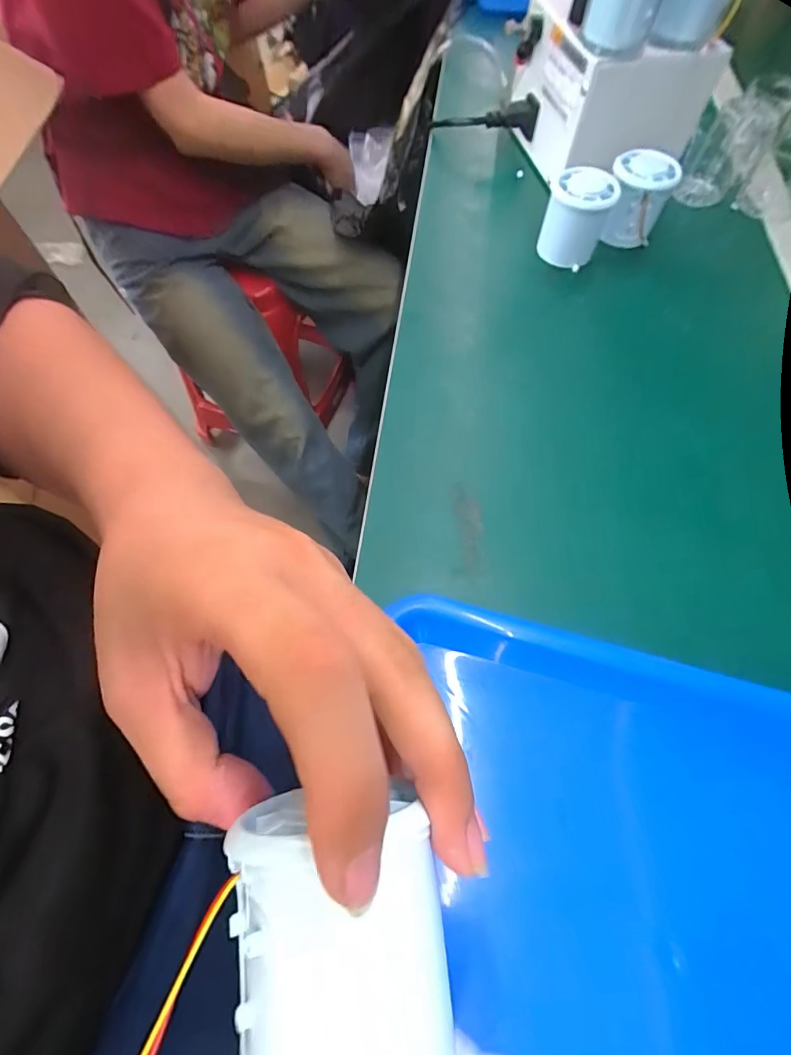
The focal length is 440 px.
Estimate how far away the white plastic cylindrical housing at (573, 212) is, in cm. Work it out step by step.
Opposite edges: (596, 168), (550, 266)
Actual size: about 9.9 cm
Apparent size = sqrt((596 - 550)^2 + (266 - 168)^2) = 108 px
Distance from the camera = focal length * actual size / apparent size = 440 * 9.9 / 108 = 40.3 cm
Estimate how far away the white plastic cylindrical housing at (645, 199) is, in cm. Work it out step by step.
Opposite edges: (647, 148), (631, 249)
Actual size: about 9.5 cm
Apparent size = sqrt((647 - 631)^2 + (249 - 148)^2) = 102 px
Distance from the camera = focal length * actual size / apparent size = 440 * 9.5 / 102 = 41.0 cm
